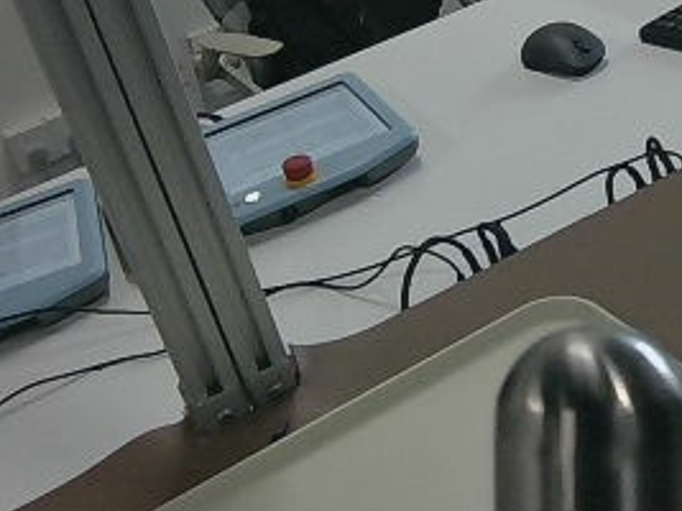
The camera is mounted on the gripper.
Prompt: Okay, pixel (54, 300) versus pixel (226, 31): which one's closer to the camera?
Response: Looking at pixel (54, 300) and pixel (226, 31), the camera sits closer to pixel (54, 300).

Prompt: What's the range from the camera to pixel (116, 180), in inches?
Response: Pixel (116, 180) has a depth from the camera of 26.2 inches.

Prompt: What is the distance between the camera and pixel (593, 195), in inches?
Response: From where the picture was taken, pixel (593, 195) is about 41.0 inches away.

